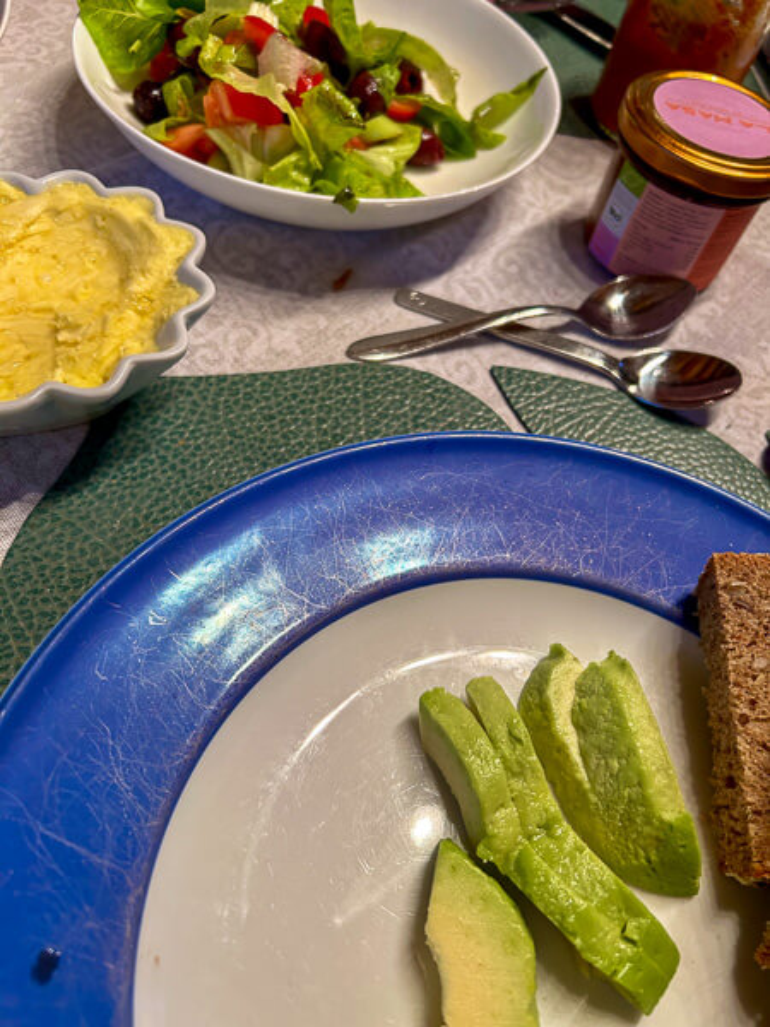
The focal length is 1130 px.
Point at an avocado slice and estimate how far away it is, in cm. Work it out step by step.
Location: (543, 839)
Endpoints: (433, 692), (656, 1000)
Size in the image = √((656 − 433)² + (1000 − 692)²) = 380 px
True size ≈ 8.8 cm
Depth = focal length × true size / size in the image = 1130 × 8.8 / 380 = 26.2 cm
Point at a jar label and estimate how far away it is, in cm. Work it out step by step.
Location: (664, 231)
Endpoints: (598, 221), (736, 242)
Size in the image = √((736 − 598)² + (242 − 221)²) = 140 px
True size ≈ 4.4 cm
Depth = focal length × true size / size in the image = 1130 × 4.4 / 140 = 35.5 cm
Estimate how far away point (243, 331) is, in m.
0.348
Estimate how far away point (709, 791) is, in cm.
28.6
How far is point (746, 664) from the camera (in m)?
0.286
